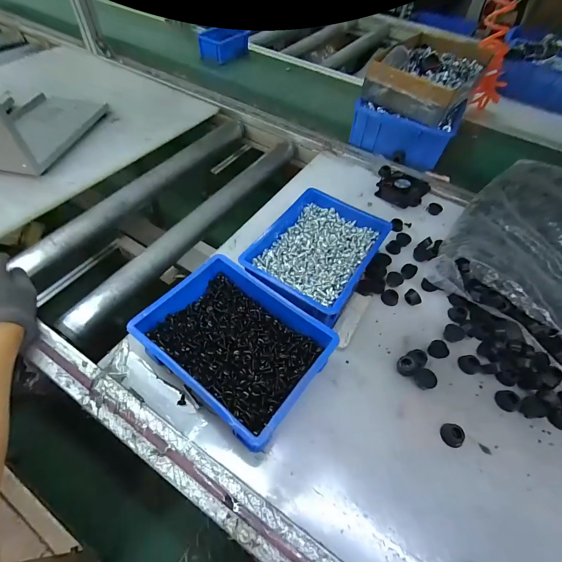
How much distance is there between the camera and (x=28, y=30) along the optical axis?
1037mm

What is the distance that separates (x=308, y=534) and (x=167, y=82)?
99.2 centimetres

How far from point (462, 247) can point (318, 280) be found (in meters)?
0.21

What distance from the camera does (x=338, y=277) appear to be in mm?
420

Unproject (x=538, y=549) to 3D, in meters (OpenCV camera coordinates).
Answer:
(0.255, 0.265, 0.310)

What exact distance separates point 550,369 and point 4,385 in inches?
24.24

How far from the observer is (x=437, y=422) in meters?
0.36

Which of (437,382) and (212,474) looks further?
(437,382)

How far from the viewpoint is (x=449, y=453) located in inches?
13.65

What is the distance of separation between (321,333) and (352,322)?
0.263 feet

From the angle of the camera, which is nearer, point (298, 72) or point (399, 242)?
point (399, 242)

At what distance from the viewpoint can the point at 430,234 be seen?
52.3 cm

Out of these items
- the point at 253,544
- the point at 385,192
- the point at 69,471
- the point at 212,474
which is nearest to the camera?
the point at 253,544

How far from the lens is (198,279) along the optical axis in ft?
1.32

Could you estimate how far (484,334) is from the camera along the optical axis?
430 mm

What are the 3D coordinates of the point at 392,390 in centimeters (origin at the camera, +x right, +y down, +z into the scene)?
(13.5, 13.3, 38.0)

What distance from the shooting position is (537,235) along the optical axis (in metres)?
0.48

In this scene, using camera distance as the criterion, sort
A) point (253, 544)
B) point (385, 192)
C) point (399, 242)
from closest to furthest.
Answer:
point (253, 544) < point (399, 242) < point (385, 192)

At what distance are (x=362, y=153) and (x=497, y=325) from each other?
431mm

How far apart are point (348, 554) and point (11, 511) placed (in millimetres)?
869

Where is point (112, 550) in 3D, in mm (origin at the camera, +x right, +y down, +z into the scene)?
(-456, 733, 852)

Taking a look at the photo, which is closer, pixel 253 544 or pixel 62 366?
pixel 253 544

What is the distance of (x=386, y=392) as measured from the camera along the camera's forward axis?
379 mm
